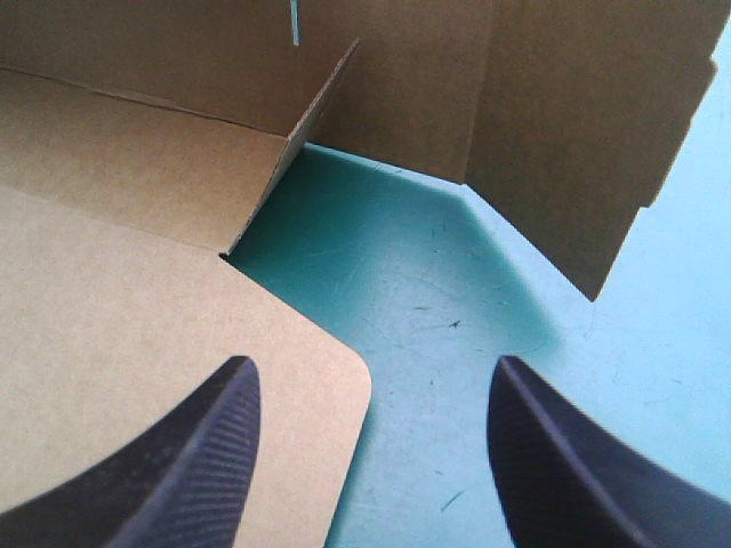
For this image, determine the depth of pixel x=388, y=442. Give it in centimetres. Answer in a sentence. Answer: I'd estimate 24.9 cm.
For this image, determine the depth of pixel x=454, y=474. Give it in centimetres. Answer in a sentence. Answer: I'd estimate 24.1 cm.
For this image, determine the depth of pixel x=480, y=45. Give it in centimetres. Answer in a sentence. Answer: I'd estimate 24.6 cm.
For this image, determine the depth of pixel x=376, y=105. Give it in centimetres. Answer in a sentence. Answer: I'd estimate 29.8 cm.
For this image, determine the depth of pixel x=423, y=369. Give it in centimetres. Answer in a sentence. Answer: I'd estimate 26.8 cm.
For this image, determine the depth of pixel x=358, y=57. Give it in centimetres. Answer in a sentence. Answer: I'd estimate 27.8 cm.
